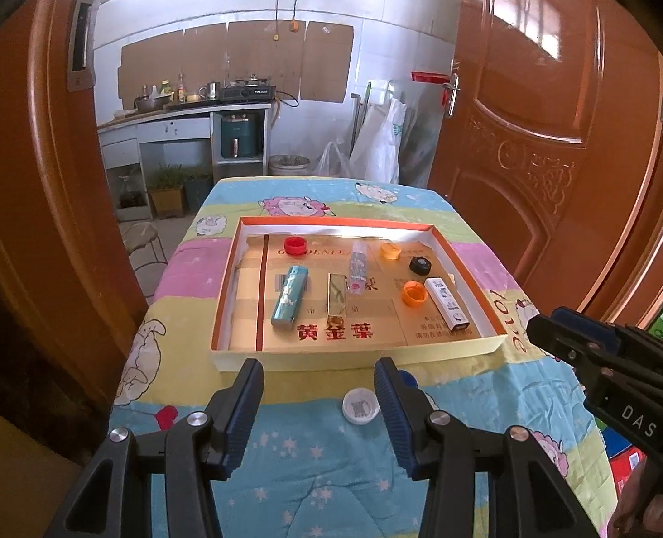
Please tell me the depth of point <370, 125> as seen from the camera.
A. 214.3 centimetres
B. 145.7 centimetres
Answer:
B
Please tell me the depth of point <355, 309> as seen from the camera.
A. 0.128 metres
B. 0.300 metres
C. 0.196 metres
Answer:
B
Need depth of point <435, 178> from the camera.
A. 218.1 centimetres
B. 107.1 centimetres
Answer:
B
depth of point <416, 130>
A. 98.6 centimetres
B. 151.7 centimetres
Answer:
B
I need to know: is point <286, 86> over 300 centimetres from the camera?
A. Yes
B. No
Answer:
B
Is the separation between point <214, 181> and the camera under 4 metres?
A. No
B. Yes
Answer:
B
